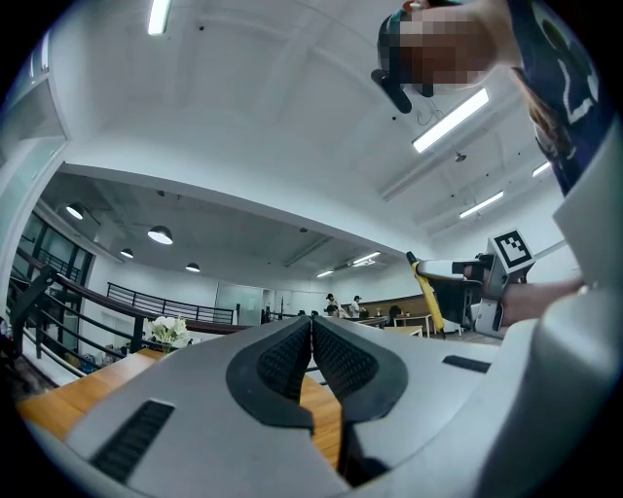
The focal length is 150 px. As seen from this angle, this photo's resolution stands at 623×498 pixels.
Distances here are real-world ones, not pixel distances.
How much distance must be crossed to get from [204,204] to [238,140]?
8.114ft

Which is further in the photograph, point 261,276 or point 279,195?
point 261,276

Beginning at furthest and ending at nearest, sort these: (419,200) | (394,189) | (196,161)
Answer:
(419,200)
(394,189)
(196,161)

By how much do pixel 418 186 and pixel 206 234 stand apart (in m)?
6.433

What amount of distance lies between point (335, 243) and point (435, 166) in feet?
12.093

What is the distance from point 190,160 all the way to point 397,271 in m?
6.433

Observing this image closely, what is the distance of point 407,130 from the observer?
1884 millimetres

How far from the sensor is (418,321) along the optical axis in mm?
3889

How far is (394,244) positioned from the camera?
8.469 ft

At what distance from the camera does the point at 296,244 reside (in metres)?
5.407

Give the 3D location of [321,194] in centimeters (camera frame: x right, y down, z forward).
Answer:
(14.6, -75.7, 201.3)

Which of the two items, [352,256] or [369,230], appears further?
[352,256]

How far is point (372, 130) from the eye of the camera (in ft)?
6.554

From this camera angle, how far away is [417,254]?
122.19 inches

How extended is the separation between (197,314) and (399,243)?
7561 millimetres

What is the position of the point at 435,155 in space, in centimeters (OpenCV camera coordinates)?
(232.3, -173.0, 199.2)

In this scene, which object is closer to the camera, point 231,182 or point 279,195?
point 231,182

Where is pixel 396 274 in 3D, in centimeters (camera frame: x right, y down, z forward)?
(330.9, 107.1, 520.3)

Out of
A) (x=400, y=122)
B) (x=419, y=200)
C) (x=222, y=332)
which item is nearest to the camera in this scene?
(x=222, y=332)

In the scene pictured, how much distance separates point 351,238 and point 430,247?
11.984 feet

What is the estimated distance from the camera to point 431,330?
11.048ft

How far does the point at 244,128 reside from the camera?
1.713m

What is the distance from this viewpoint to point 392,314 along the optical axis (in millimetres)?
4759
